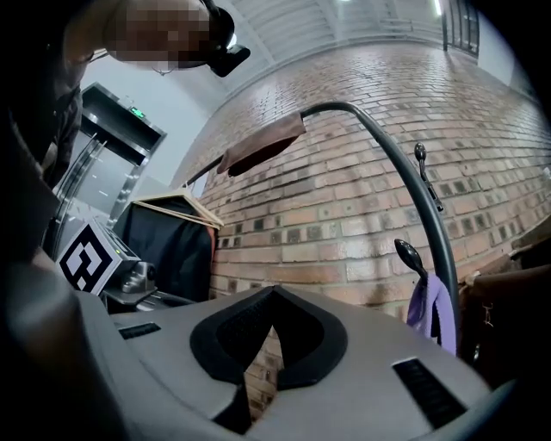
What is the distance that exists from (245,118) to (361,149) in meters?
1.214

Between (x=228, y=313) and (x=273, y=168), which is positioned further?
(x=273, y=168)

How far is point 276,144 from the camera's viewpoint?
0.983ft

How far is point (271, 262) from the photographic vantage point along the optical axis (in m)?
0.425

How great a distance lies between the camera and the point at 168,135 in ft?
5.965

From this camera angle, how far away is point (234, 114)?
145.1cm

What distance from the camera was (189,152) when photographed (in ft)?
6.282

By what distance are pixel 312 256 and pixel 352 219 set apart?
15.9 cm

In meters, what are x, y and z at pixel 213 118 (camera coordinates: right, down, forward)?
(-1.437, -2.300, 2.343)

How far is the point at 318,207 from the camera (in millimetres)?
414

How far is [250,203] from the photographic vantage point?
580 millimetres

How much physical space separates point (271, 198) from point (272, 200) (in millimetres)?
11

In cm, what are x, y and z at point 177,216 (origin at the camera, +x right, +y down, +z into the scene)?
(-45.1, -1.2, 51.2)

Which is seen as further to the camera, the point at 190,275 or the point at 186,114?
the point at 186,114

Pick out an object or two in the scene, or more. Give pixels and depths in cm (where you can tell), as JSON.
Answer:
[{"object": "rail", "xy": [412, 181]}, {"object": "cloth", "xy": [263, 146], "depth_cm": 31.2}, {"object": "wooden hanger", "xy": [202, 209]}]

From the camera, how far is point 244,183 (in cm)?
66.0

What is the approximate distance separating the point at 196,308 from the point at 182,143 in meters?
3.212
